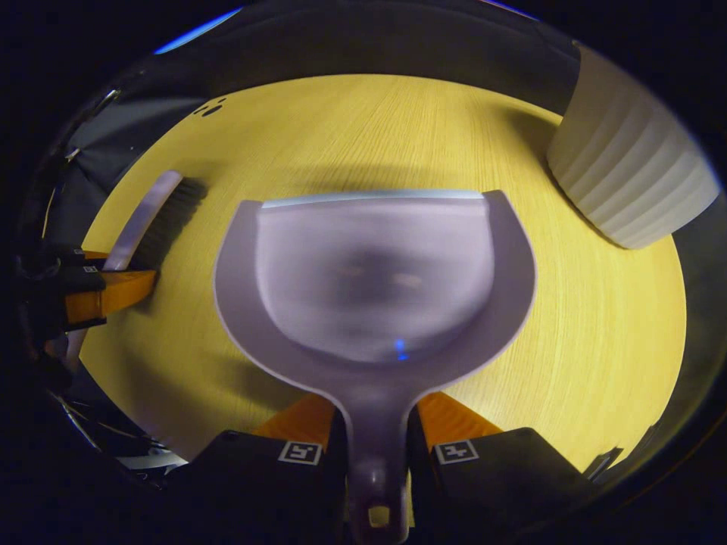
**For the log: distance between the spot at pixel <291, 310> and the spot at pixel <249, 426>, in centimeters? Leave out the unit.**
11.1

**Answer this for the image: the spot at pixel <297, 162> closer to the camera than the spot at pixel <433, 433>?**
No.

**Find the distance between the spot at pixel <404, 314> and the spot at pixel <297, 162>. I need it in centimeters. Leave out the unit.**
19.4

